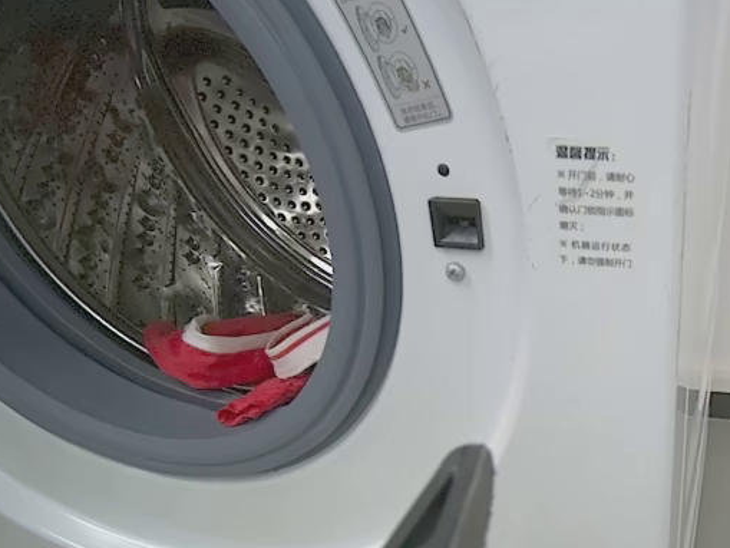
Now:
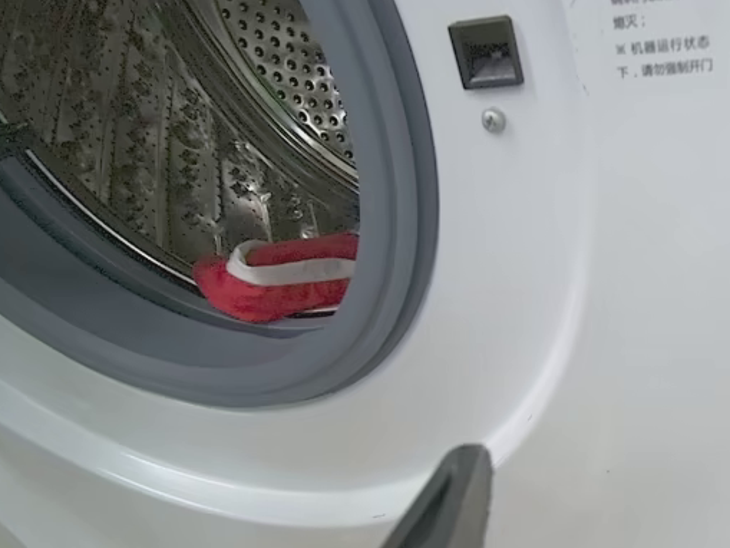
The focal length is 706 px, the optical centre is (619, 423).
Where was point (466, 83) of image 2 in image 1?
[437, 242]
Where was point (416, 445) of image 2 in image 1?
[347, 526]
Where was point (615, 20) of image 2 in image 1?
[561, 223]
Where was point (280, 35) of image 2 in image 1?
[252, 123]
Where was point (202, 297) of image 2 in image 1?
[154, 366]
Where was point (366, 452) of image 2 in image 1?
[296, 527]
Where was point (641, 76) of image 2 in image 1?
[577, 264]
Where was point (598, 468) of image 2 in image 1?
out of view
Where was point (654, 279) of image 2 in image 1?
[575, 411]
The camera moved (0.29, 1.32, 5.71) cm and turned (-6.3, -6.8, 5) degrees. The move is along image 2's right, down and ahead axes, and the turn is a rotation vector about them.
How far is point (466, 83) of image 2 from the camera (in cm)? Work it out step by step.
In image 1: (437, 242)
Lens distortion: small
Corrected for the turn = (437, 242) rotated by (6.3, 6.8, -5) degrees = (501, 176)
Shift in y = 176 - 83 = 93 px
Pixels from centre = 176 - 423 = -247 px
Depth = (focal length * move down - pixels from centre * move ahead) / shift = (706 * 1.32 - (-247) * 5.71) / 93 = (931.92 - (-1410.37)) / 93 = 2342.29 / 93 = 25.2 cm
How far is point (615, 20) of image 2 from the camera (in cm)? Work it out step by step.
In image 1: (561, 223)
Lens distortion: small
Corrected for the turn = (561, 223) rotated by (6.3, 6.8, -5) degrees = (623, 140)
Shift in y = 140 - 20 = 120 px
Pixels from centre = 140 - 423 = -283 px
Depth = (focal length * move down - pixels from centre * move ahead) / shift = (706 * 1.32 - (-283) * 5.71) / 120 = (931.92 - (-1615.93)) / 120 = 2547.85 / 120 = 21.2 cm
